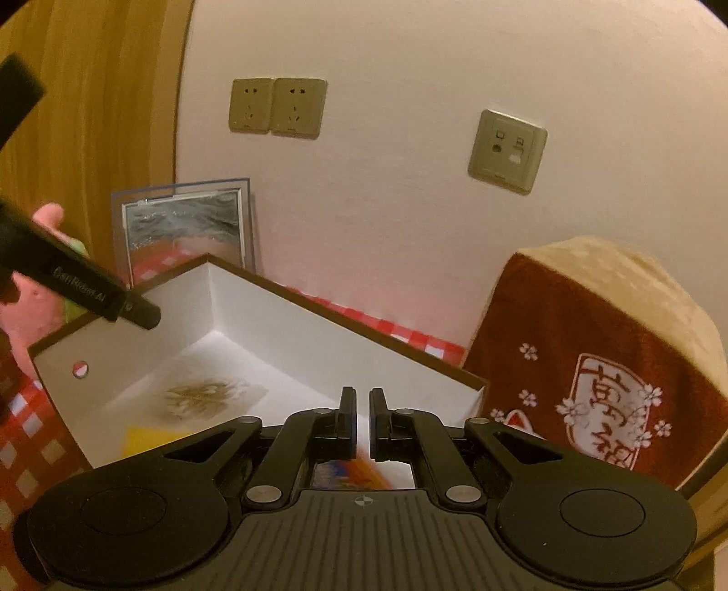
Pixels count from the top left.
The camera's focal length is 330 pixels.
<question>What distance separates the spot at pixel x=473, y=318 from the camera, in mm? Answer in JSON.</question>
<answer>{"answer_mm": 472}</answer>
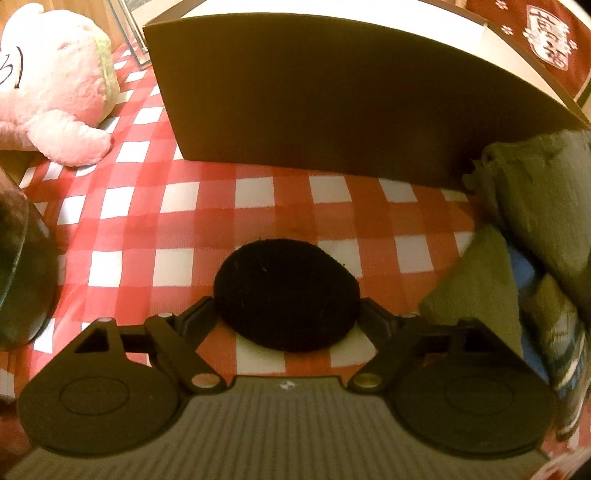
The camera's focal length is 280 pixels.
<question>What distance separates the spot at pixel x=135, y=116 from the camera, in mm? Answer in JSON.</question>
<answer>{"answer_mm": 238}</answer>
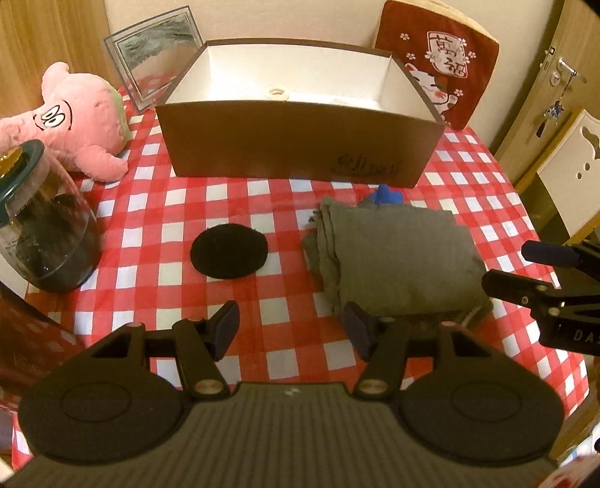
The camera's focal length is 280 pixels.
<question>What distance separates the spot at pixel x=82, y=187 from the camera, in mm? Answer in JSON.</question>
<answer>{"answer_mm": 342}</answer>
